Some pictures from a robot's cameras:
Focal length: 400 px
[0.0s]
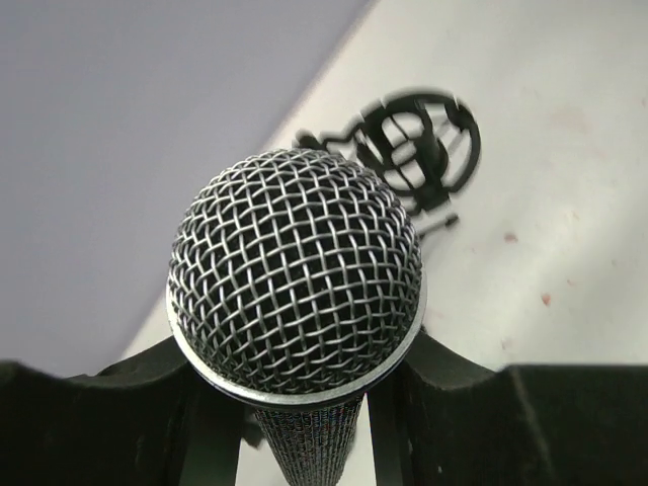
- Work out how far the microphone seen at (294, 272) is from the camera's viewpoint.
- About 3 in.
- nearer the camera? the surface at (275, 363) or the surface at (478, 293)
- The surface at (275, 363).
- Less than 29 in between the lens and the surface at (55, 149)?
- Yes.
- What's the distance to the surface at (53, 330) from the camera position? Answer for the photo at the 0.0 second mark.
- About 25 in.
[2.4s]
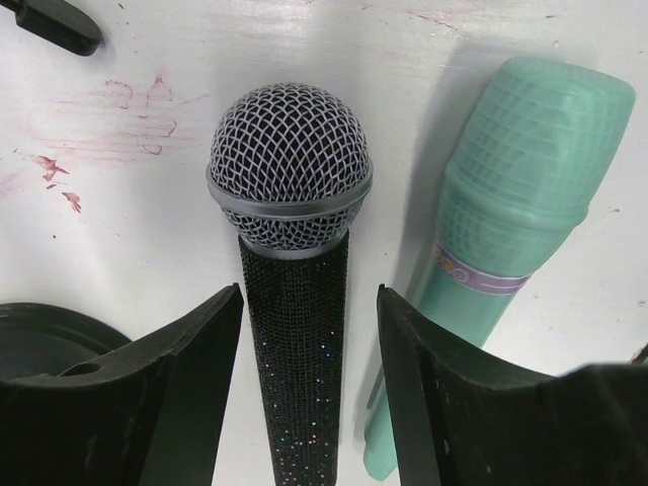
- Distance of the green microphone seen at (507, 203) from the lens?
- About 5 in.
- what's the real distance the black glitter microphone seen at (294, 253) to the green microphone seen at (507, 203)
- About 3 in.
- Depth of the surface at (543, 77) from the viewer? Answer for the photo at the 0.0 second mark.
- About 23 in.
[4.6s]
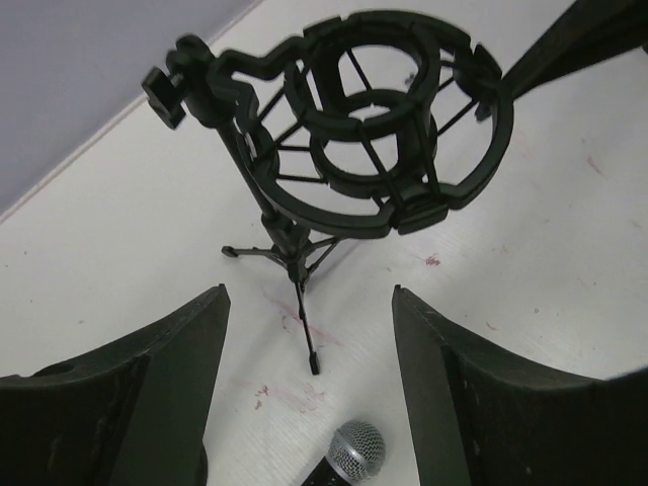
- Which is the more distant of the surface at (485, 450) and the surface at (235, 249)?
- The surface at (235, 249).
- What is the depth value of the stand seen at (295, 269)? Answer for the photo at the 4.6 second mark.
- About 14 in.
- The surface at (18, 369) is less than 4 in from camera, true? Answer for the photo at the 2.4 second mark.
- No.
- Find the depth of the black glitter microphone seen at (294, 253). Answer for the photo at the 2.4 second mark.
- About 5 in.
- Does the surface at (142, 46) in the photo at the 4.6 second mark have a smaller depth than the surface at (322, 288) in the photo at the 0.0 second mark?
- No.
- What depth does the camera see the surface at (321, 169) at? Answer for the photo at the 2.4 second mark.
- About 4 in.
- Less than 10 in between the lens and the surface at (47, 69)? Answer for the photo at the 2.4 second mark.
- Yes.
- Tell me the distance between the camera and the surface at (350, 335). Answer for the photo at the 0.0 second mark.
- About 3 in.
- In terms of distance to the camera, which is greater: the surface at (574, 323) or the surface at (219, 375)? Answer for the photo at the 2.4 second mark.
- The surface at (574, 323).
